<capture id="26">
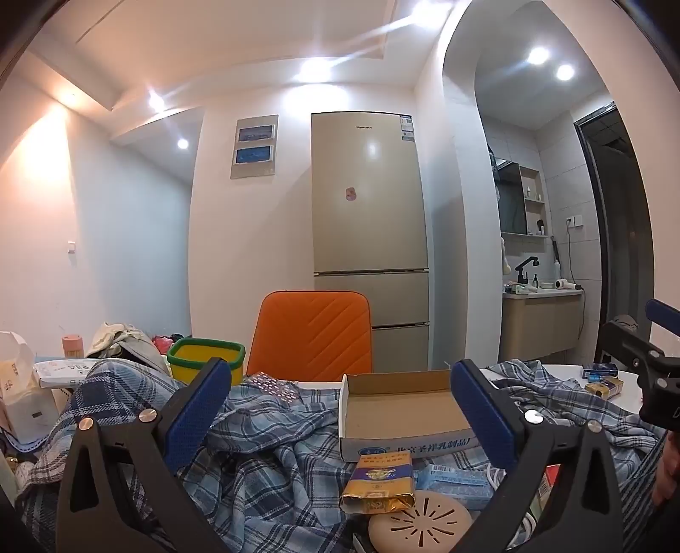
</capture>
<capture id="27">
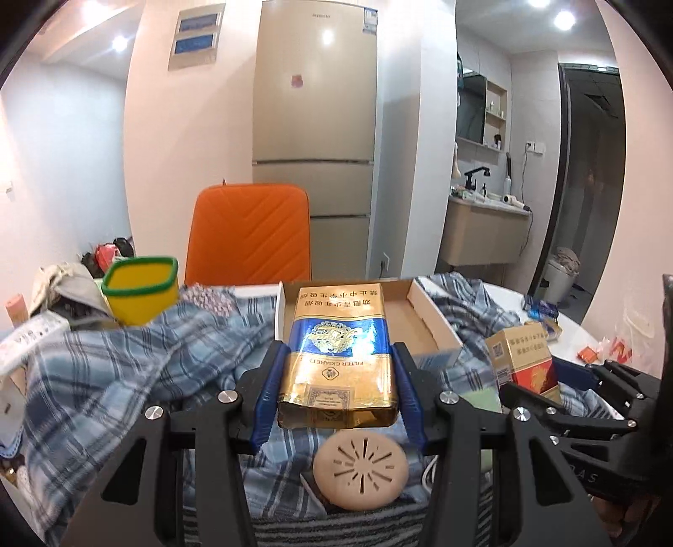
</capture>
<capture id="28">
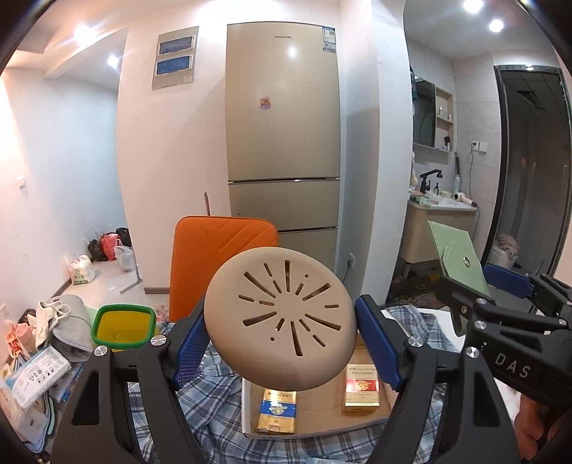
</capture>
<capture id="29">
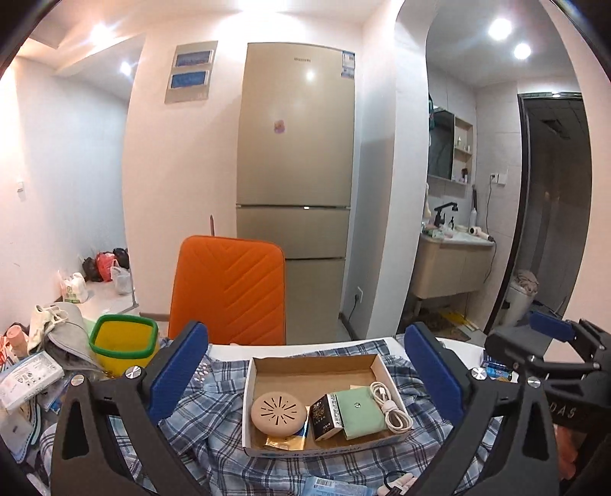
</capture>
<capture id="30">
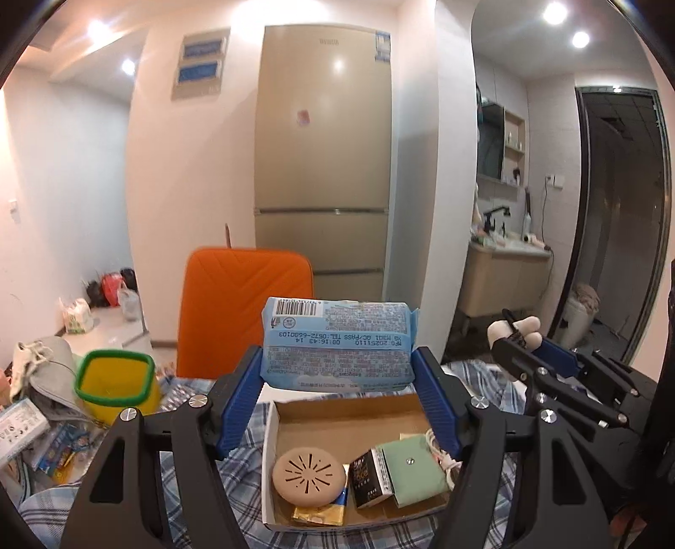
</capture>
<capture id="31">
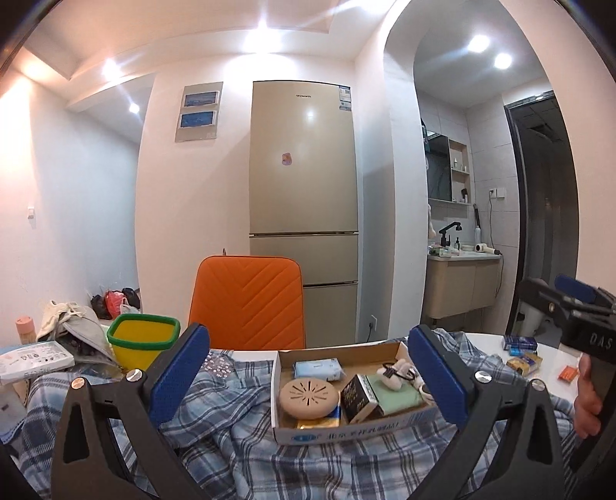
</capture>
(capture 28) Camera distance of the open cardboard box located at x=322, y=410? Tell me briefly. Somewhere near 266 mm.
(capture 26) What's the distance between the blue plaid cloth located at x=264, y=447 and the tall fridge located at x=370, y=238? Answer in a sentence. The distance is about 994 mm.
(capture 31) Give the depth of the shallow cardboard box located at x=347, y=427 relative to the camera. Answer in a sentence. The shallow cardboard box located at x=347, y=427 sits about 223 mm away.
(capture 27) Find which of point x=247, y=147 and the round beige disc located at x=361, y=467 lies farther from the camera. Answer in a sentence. Point x=247, y=147 lies farther out.
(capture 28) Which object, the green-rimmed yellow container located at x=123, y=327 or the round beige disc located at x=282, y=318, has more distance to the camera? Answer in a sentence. The farther one is the green-rimmed yellow container.
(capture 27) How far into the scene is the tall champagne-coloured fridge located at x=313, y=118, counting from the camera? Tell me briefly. Maybe 892 mm.
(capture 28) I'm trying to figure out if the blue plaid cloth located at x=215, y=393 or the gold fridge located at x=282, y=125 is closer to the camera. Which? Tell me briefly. The blue plaid cloth, by the look of it.
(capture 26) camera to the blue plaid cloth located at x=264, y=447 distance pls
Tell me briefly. 235 mm.
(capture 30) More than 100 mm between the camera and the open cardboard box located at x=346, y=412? yes
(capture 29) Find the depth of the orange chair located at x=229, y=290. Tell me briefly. Somewhere near 648 mm.
